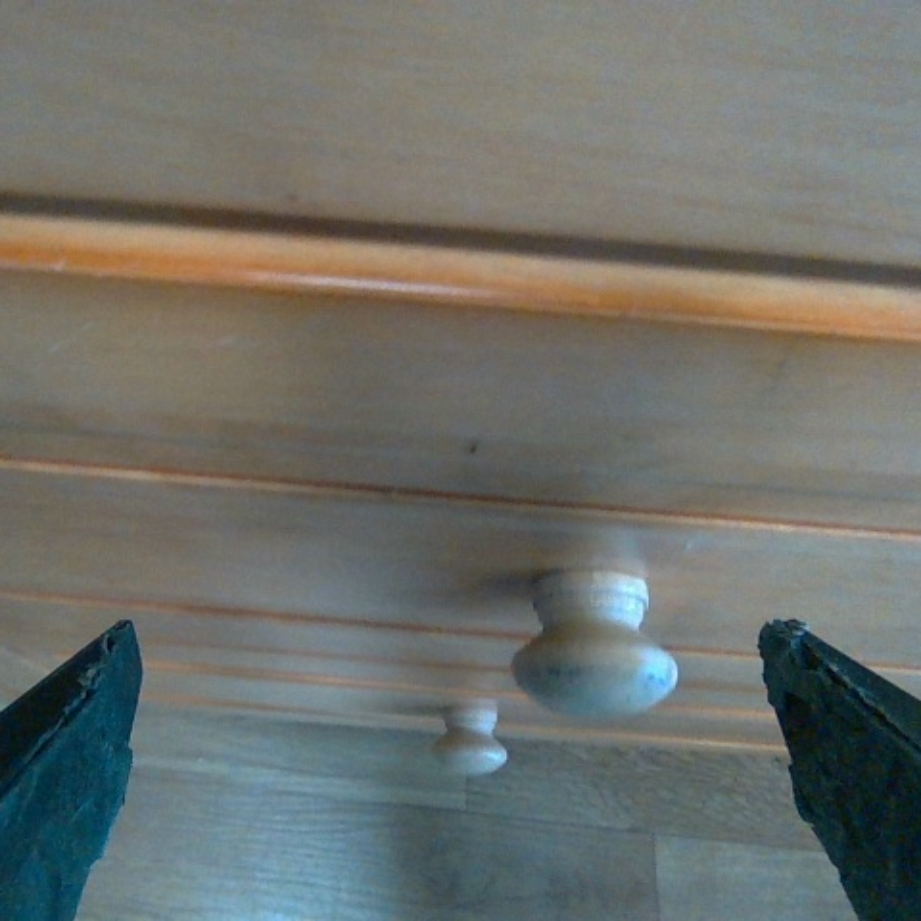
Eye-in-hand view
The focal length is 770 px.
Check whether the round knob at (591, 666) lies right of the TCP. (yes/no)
Yes
